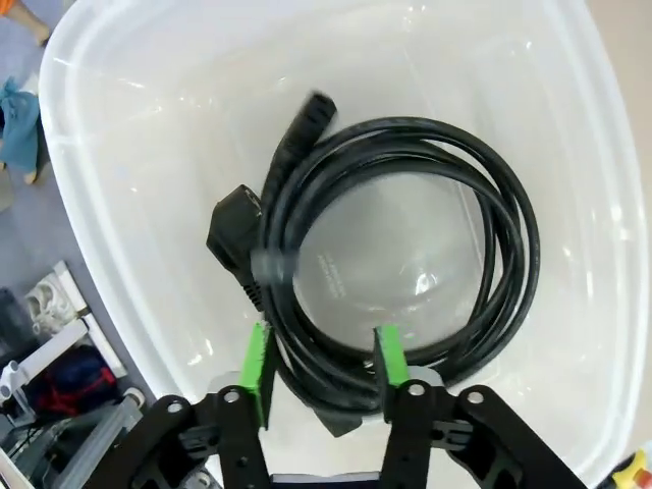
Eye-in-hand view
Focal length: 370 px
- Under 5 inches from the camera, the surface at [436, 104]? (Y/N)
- N
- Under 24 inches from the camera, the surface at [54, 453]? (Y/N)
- N
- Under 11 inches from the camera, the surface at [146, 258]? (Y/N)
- Y
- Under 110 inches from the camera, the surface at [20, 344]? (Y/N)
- Y
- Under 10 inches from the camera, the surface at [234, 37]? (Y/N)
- Y
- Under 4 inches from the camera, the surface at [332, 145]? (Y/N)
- N
